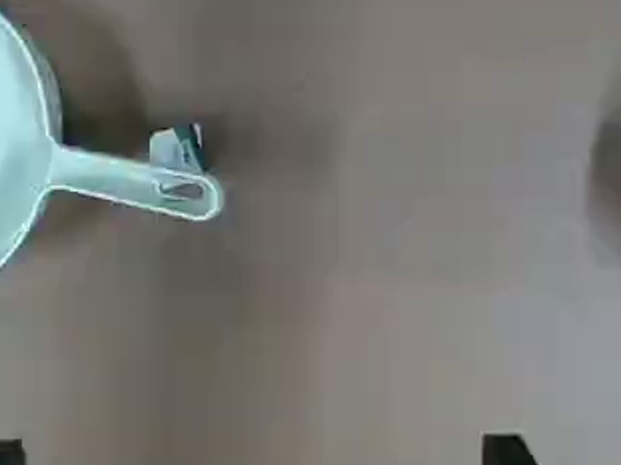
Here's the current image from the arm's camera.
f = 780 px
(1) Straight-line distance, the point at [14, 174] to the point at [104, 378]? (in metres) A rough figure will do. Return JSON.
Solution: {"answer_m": 0.18}
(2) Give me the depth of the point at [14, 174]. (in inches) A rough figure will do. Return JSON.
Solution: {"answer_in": 23}
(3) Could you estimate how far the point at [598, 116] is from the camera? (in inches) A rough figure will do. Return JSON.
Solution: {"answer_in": 23}
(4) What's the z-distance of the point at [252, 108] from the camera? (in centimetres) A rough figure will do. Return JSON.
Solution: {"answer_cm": 57}
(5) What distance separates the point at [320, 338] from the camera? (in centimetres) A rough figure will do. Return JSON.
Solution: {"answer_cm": 61}
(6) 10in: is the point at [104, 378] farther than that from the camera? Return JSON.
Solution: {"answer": true}
